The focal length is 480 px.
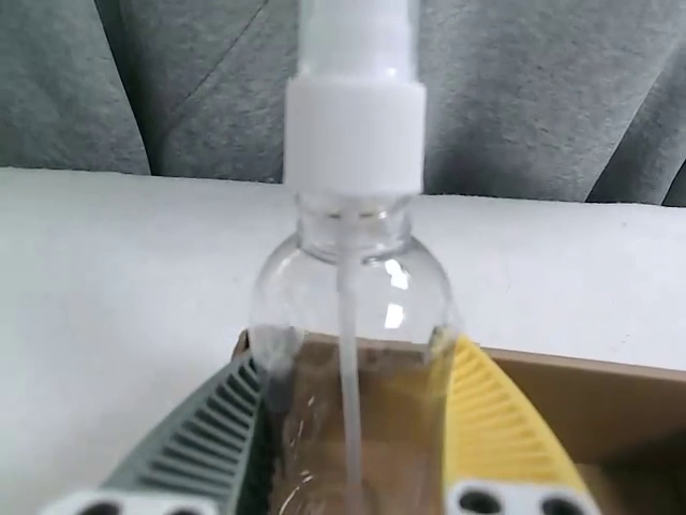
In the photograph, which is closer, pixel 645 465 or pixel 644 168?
pixel 645 465

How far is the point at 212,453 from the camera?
0.09 m

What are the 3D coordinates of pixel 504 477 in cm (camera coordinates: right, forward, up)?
(2.7, 8.1, -3.6)

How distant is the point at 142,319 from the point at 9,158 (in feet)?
0.61

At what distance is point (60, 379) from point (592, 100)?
1.069ft

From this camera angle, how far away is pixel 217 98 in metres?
0.31

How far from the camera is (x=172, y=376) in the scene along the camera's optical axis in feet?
0.67

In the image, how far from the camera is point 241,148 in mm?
337

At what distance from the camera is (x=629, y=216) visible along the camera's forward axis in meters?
0.33

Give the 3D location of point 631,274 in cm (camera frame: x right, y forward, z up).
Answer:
(16.9, 28.5, -0.8)

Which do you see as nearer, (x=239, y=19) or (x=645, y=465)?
(x=645, y=465)

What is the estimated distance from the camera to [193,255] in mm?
265

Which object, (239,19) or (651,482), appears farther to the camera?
(239,19)

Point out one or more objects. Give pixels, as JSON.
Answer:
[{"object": "clear bottle", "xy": [354, 310]}]

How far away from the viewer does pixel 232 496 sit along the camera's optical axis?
0.08 m

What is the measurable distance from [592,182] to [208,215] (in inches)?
10.40

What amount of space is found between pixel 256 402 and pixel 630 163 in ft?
1.13

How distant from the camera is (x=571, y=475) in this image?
0.263 feet
